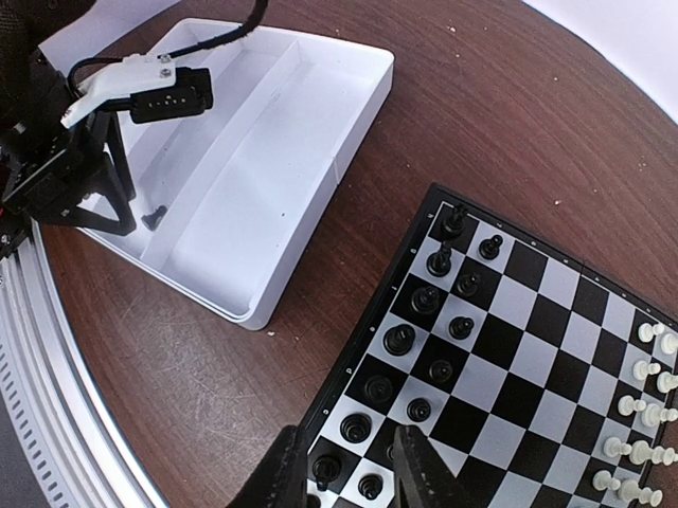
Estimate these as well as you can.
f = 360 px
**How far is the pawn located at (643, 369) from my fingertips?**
27 cm.

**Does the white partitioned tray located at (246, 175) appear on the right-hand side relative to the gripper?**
No.

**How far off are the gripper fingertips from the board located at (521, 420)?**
18 cm.

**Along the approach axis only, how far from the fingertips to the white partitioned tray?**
24 cm.

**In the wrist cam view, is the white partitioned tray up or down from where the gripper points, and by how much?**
Up 3 cm.

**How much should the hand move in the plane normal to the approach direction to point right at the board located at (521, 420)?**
Right 12 cm; down 10 cm.

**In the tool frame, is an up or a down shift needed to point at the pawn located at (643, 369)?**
Down.

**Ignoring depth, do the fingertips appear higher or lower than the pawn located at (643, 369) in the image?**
Lower.

